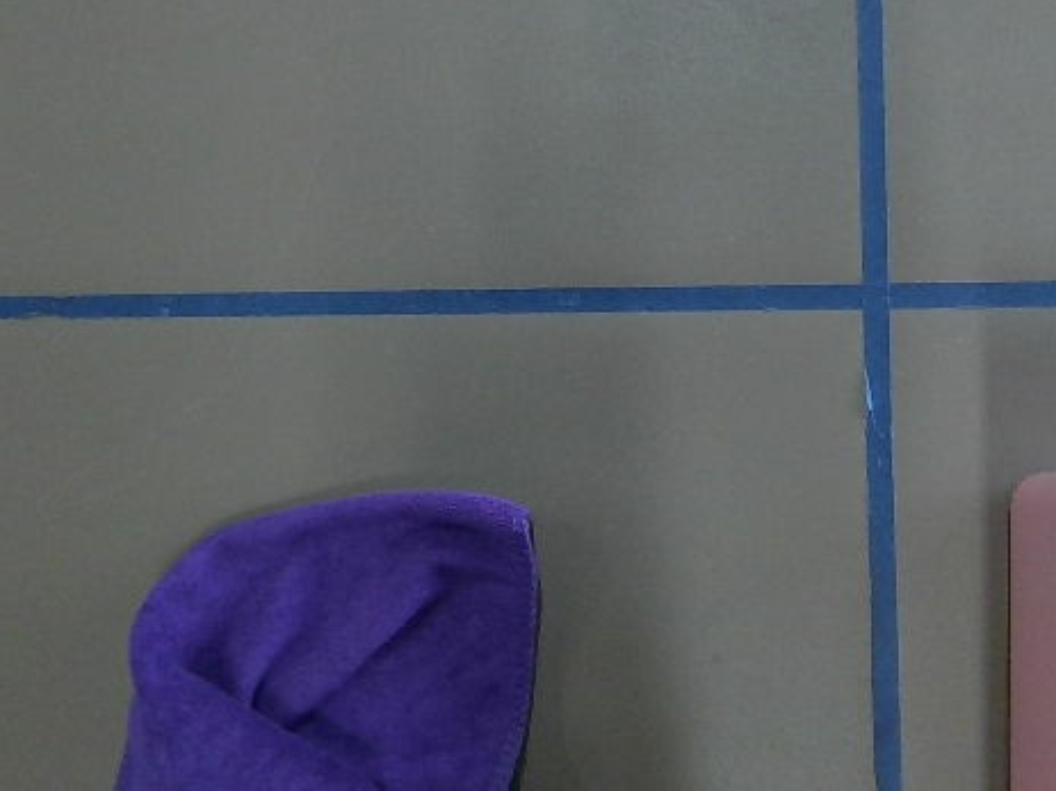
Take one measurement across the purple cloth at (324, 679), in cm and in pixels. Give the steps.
True size ≈ 15.0 cm
Opposite edges: (133, 679), (532, 679)
Apparent size = 532 - 133 = 399 px
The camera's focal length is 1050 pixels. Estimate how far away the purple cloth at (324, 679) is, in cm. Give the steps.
Depth = focal length × true size / apparent size = 1050 × 15.0 / 399 = 39.5 cm
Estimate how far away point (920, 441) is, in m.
0.407
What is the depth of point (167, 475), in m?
0.434
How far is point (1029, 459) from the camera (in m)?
0.402
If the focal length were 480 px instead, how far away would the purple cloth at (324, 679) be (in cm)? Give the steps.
Depth = focal length × true size / apparent size = 480 × 15.0 / 399 = 18.0 cm
